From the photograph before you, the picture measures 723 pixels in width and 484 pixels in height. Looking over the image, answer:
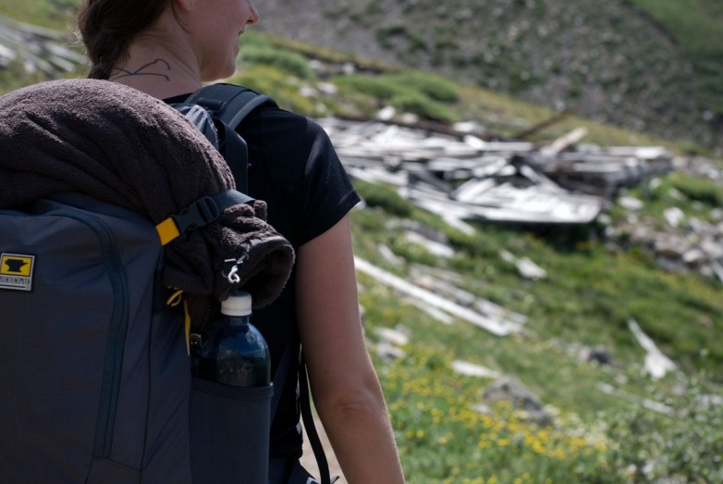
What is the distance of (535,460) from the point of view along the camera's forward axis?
8281mm

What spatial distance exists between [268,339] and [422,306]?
41.9 ft

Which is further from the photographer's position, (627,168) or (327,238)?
(627,168)

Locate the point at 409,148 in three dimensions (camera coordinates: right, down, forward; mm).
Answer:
(1176, -2310, 24296)

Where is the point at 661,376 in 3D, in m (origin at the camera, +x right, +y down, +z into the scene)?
(4.80, 2.14, 15.87)

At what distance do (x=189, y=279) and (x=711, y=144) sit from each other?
48.2m

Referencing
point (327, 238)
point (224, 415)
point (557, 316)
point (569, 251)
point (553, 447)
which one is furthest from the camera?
point (569, 251)

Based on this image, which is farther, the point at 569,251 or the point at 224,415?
the point at 569,251

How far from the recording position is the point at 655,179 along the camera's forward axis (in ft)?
88.0

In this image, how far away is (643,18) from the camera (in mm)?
56051

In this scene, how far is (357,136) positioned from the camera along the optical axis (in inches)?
979

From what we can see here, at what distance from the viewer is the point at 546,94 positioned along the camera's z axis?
4795 cm

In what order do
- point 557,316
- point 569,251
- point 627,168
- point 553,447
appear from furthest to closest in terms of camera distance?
1. point 627,168
2. point 569,251
3. point 557,316
4. point 553,447

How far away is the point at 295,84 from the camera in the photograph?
2761 cm

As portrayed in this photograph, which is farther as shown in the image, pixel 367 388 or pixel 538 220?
pixel 538 220

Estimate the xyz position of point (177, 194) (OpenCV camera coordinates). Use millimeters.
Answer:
(-336, -86, 1789)

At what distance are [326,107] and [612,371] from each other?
14.4m

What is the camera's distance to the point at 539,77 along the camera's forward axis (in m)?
49.2

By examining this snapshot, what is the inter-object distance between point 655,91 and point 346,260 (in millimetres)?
50211

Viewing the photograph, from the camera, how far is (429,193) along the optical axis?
72.6 ft

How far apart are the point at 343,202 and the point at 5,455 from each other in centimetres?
86

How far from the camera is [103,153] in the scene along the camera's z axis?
182 centimetres

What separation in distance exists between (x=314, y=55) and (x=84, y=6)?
119ft
